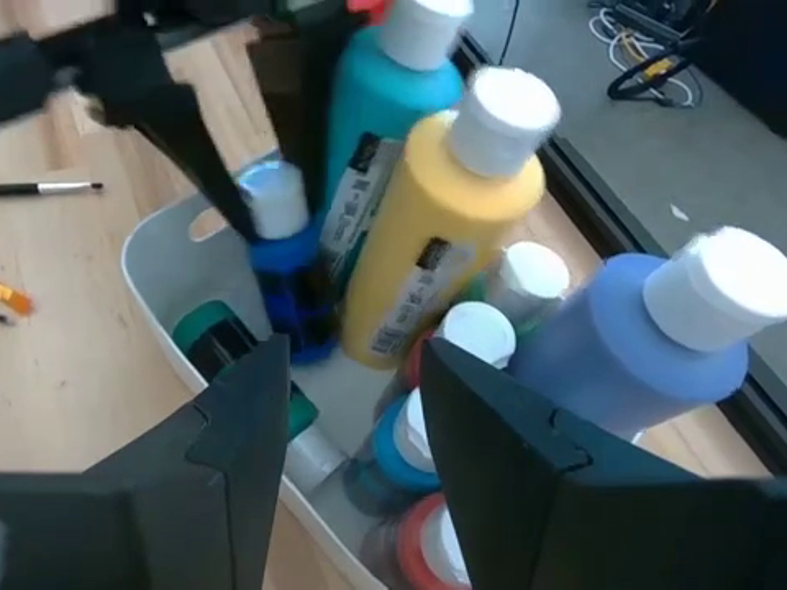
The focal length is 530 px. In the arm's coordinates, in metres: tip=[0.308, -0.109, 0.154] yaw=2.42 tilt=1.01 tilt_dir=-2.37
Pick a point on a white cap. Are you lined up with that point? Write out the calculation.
White cap: pixel (277, 200)
Spot straight below the gripper: (306, 525)
Error right in the image ≈ -0.020 m
Error up in the image ≈ 0.112 m
Image right, in the arm's axes = (cos(yaw), sin(yaw)) = (cos(2.42), sin(2.42)) = (-0.751, 0.661)
Image up, in the arm's axes = (-sin(yaw), cos(yaw)) = (-0.661, -0.751)
Move = error right × image right + error up × image up = -0.020 × (-0.751, 0.661) + 0.112 × (-0.661, -0.751) = (-0.059, -0.097) m
Goal = tip + move = (0.308, -0.109) + (-0.059, -0.097) = (0.249, -0.206) m
Distance to move = √((-0.059)² + (-0.097)²) = 0.114 m
Lined up (within 0.02 m)? 0.114 ≥ 0.02, so no
